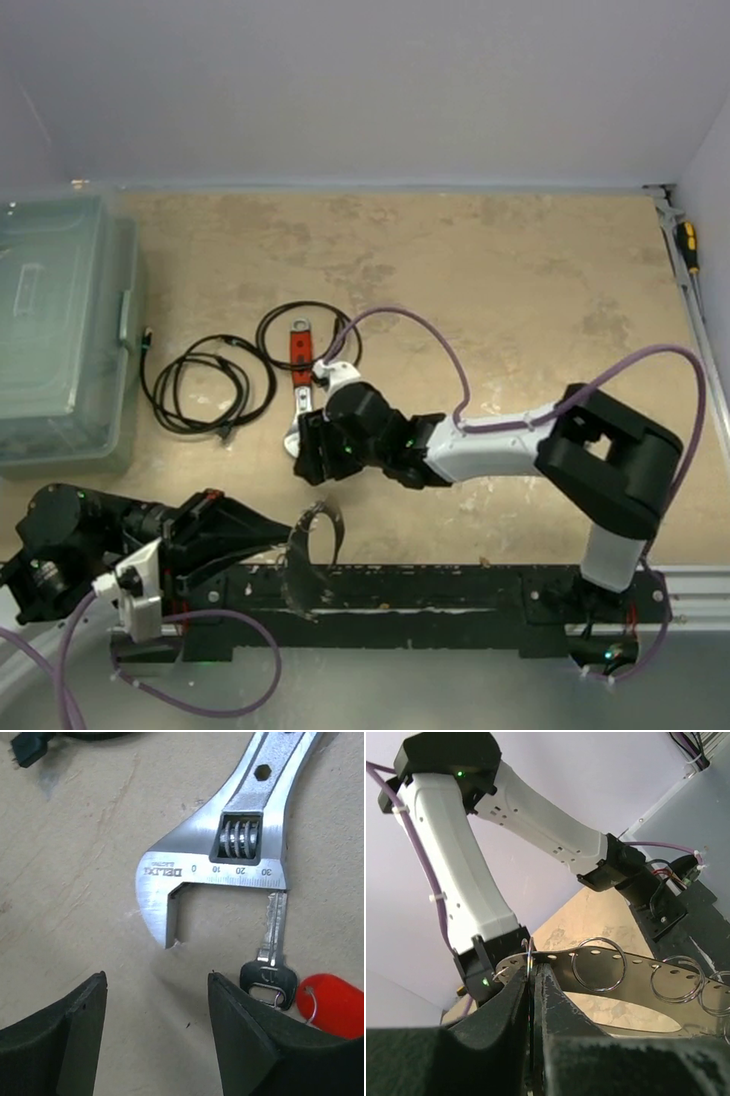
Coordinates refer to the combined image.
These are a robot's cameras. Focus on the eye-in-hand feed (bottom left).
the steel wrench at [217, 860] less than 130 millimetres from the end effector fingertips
yes
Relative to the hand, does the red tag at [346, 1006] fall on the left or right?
I'm going with right.
